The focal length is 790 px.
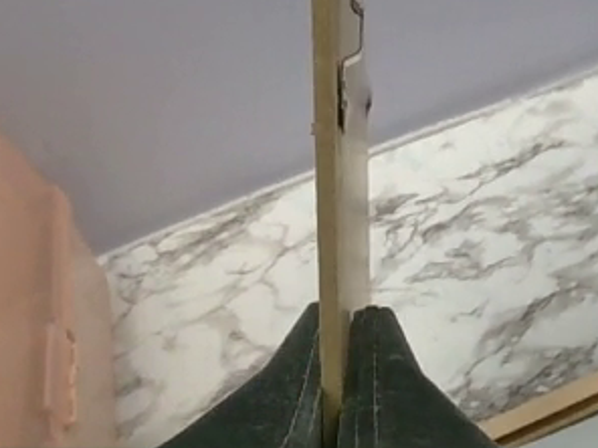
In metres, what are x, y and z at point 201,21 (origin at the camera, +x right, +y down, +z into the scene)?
(-0.079, -0.166, 0.662)

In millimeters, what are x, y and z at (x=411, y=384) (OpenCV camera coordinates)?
(14, 20, 100)

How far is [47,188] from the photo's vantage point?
0.669 meters

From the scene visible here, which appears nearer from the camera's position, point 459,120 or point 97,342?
point 97,342

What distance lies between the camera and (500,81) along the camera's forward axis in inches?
29.89

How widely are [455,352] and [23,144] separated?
0.409 metres

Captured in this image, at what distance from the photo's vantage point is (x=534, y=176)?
2.237ft

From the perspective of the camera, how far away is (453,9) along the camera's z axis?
698 mm

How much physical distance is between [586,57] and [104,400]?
1.789 feet

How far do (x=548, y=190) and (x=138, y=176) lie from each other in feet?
1.228

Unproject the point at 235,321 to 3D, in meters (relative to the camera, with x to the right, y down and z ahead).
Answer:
(-0.052, 0.083, 0.682)

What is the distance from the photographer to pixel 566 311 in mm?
577

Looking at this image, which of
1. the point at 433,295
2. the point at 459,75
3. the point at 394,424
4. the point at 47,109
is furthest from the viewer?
the point at 459,75

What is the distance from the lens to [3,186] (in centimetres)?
60.7

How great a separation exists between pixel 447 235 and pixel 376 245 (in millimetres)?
62

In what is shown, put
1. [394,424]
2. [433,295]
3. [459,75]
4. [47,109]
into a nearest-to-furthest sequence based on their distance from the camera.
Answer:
[394,424] < [433,295] < [47,109] < [459,75]

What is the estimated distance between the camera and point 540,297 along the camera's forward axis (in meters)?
0.594

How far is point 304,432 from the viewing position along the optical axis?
86 millimetres

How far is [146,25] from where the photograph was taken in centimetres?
65.6

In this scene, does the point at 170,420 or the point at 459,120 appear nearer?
the point at 170,420

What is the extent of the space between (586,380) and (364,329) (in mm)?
449

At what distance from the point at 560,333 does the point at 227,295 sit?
29.1 centimetres

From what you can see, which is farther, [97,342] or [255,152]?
[255,152]
